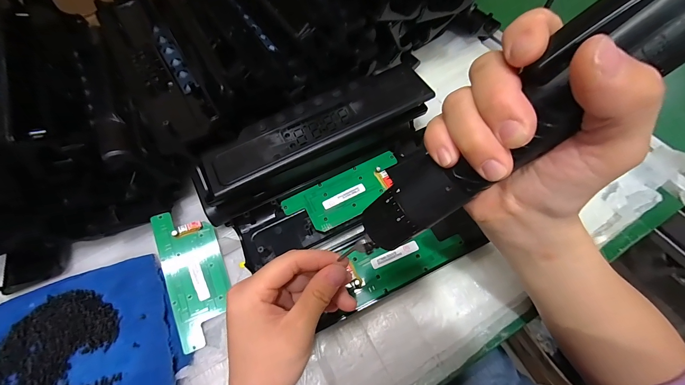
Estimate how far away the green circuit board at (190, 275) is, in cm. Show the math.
Edges: (166, 212), (201, 348)
Physical size ≈ 13.9 cm
Apparent size = √((201 - 166)² + (348 - 212)²) = 140 px
Focal length ≈ 300 px
Depth = focal length · physical size / apparent size = 300 · 13.9 / 140 = 29.8 cm
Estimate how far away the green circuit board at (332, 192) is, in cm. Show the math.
Edges: (284, 213), (397, 160)
Physical size ≈ 13.7 cm
Apparent size = √((397 - 284)² + (213 - 160)²) = 125 px
Depth = focal length · physical size / apparent size = 300 · 13.7 / 125 = 32.9 cm
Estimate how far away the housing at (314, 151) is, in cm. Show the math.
Edges: (198, 193), (427, 83)
Physical size ≈ 27.6 cm
Apparent size = √((427 - 198)² + (193 - 83)²) = 254 px
Depth = focal length · physical size / apparent size = 300 · 27.6 / 254 = 32.6 cm
